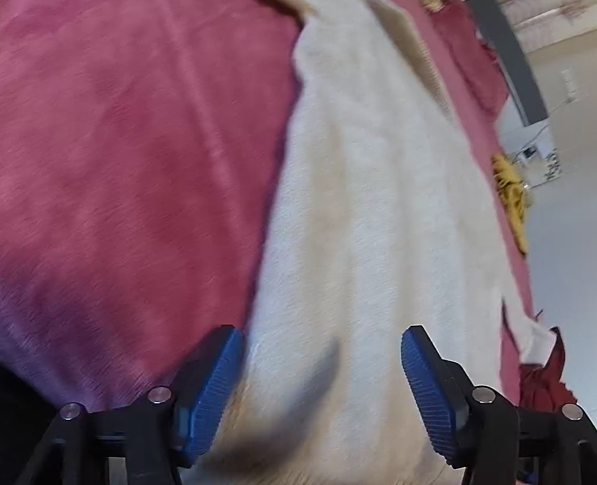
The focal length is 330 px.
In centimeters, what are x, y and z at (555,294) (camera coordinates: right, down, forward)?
(146.0, 30.1, 140.6)

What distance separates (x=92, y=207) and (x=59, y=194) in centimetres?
1.2

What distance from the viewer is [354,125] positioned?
191 millimetres

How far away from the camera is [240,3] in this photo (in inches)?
6.24

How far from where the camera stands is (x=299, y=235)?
135mm

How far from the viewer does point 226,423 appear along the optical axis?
0.305 ft

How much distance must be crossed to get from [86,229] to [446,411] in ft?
0.37

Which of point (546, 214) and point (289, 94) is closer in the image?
point (289, 94)

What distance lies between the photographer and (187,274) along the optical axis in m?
0.10

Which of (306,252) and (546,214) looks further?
(546,214)

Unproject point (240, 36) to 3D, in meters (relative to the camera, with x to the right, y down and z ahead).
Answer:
(-0.034, -0.112, 0.150)

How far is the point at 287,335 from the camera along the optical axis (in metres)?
0.12

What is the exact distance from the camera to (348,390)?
0.423 ft

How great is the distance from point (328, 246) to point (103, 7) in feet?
0.51

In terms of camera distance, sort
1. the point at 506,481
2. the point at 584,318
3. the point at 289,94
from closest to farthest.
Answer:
the point at 506,481, the point at 289,94, the point at 584,318

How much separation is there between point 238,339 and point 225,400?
22mm

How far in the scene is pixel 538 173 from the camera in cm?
168.2

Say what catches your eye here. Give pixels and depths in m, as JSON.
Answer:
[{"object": "pink blanket", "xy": [84, 142], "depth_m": 0.086}, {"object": "cream sweater", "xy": [373, 216], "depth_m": 0.174}]
